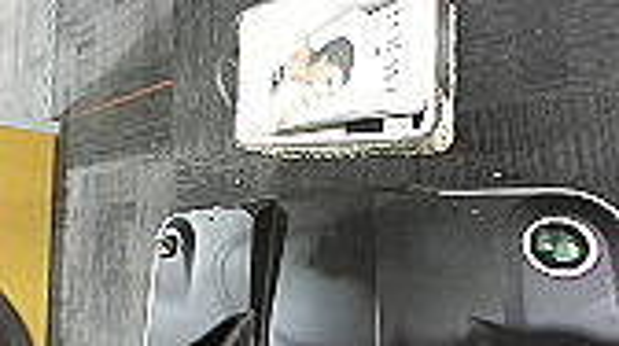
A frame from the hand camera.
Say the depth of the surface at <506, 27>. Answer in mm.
Somewhere near 561 mm.
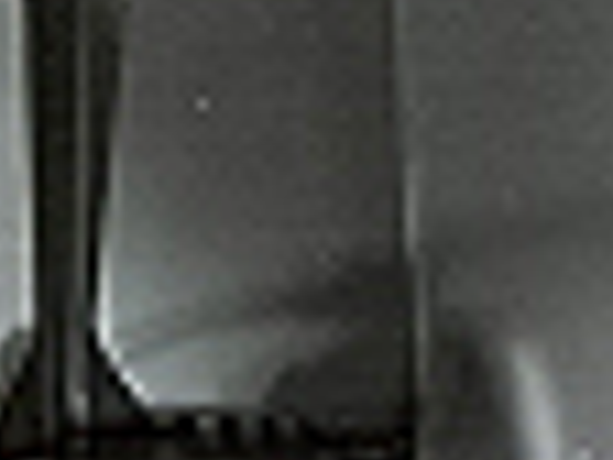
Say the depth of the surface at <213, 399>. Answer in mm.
Somewhere near 452 mm.
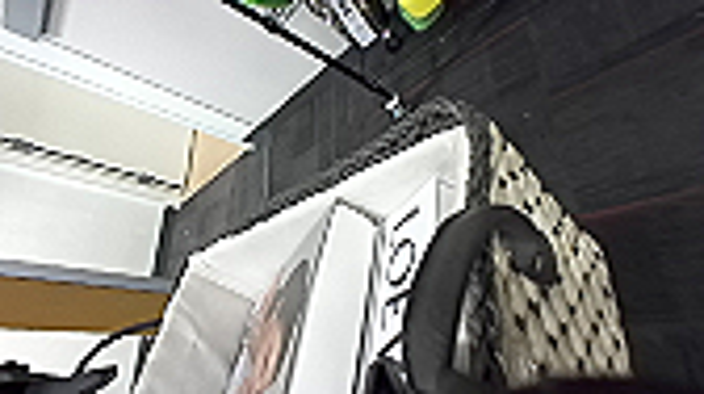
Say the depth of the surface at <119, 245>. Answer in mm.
Somewhere near 2801 mm.
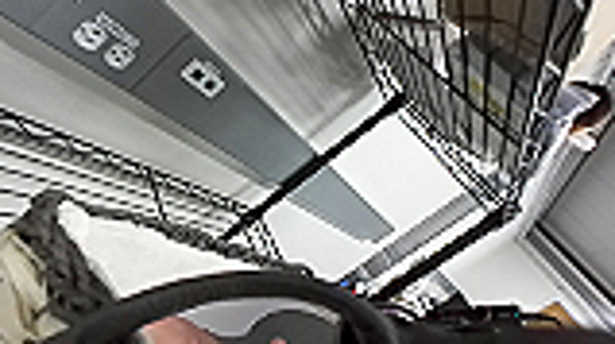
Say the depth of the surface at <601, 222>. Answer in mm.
Somewhere near 3646 mm.
